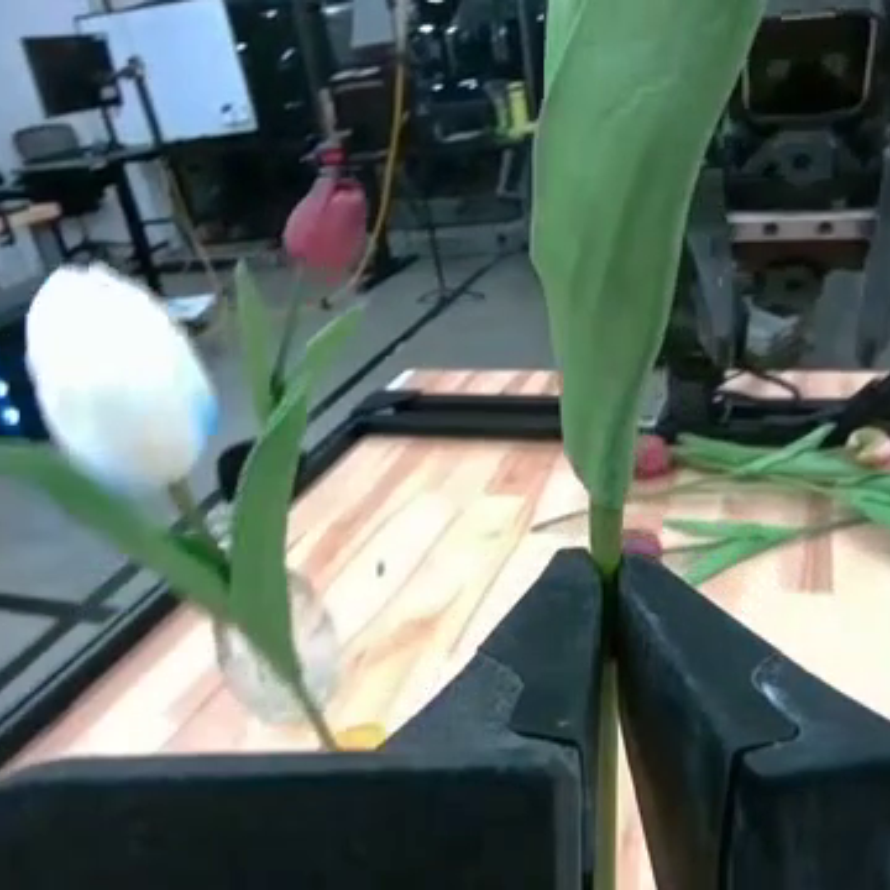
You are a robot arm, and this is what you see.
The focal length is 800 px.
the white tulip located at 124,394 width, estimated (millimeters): 32
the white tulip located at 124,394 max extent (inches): 1.9
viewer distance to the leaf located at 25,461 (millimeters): 167
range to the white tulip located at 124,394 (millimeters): 158
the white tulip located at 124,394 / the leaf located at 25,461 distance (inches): 1.2
